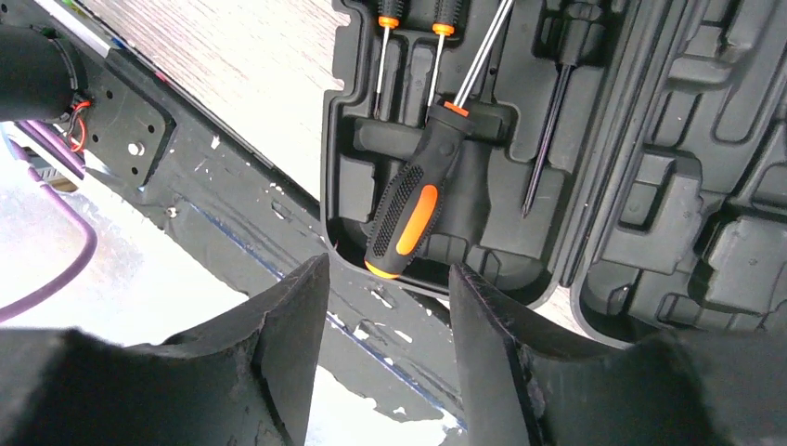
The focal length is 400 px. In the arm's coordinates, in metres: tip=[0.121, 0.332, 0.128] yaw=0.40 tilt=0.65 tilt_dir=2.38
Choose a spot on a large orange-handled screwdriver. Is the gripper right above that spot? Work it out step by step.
Large orange-handled screwdriver: pixel (408, 208)
Going straight down, the gripper lands at: (428, 220)
Error right in the image ≈ -0.012 m
Error up in the image ≈ 0.006 m
Image right, in the arm's axes = (cos(yaw), sin(yaw)) = (cos(0.40), sin(0.40)) = (0.921, 0.389)
Image up, in the arm's axes = (-sin(yaw), cos(yaw)) = (-0.389, 0.921)
Move = error right × image right + error up × image up = -0.012 × (0.921, 0.389) + 0.006 × (-0.389, 0.921) = (-0.013, 0.001) m
Target = tip + move = (0.121, 0.332) + (-0.013, 0.001) = (0.108, 0.333) m
Length of the move = √((-0.013)² + 0.001²) = 0.013 m
Lined up (within 0.02 m)? 0.013 < 0.02, so yes
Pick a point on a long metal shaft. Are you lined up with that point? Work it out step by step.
Long metal shaft: pixel (559, 93)
Going straight down, the gripper lands at: (428, 220)
Error right in the image ≈ 0.059 m
Error up in the image ≈ 0.065 m
Image right, in the arm's axes = (cos(yaw), sin(yaw)) = (cos(0.40), sin(0.40)) = (0.921, 0.389)
Image up, in the arm's axes = (-sin(yaw), cos(yaw)) = (-0.389, 0.921)
Move = error right × image right + error up × image up = 0.059 × (0.921, 0.389) + 0.065 × (-0.389, 0.921) = (0.029, 0.083) m
Target = tip + move = (0.121, 0.332) + (0.029, 0.083) = (0.150, 0.415) m
Length of the move = √(0.029² + 0.083²) = 0.088 m
Lined up (within 0.02 m)? 0.088 ≥ 0.02, so no
